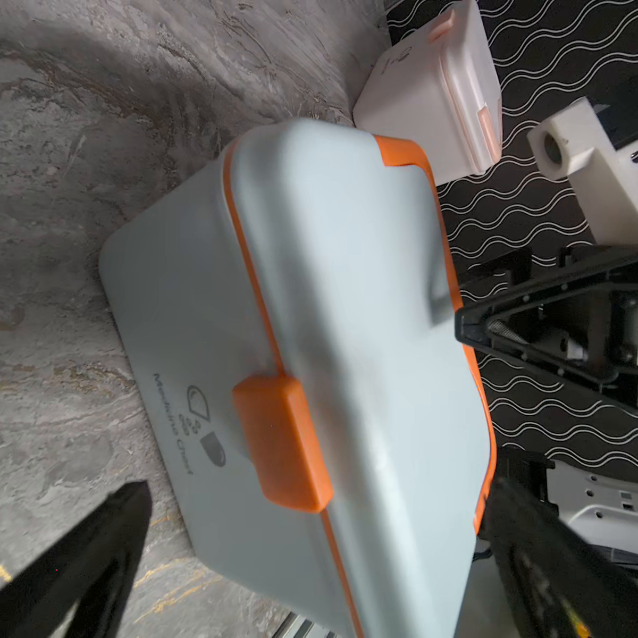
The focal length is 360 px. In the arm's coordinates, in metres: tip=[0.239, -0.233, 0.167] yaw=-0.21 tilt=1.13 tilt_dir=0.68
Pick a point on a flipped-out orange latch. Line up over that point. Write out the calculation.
Flipped-out orange latch: at (271, 406)
Spot straight below the gripper: (82, 465)
Gap right in the picture ~ 0.015 m
Gap up in the picture ~ 0.025 m
Picture right, in the arm's axes = (cos(yaw), sin(yaw)) = (cos(-0.21), sin(-0.21)) = (0.978, -0.208)
Picture up, in the arm's axes = (-sin(yaw), cos(yaw)) = (0.208, 0.978)
Move = gap right * picture right + gap up * picture up = 0.015 * (0.978, -0.208) + 0.025 * (0.208, 0.978) = (0.020, 0.021) m
Target = tip + move = (0.239, -0.233) + (0.020, 0.021) = (0.259, -0.212) m
Length of the move = sqrt(0.020**2 + 0.021**2) = 0.029 m
Already lined up (within 0.02 m)? 0.029 >= 0.02, so no
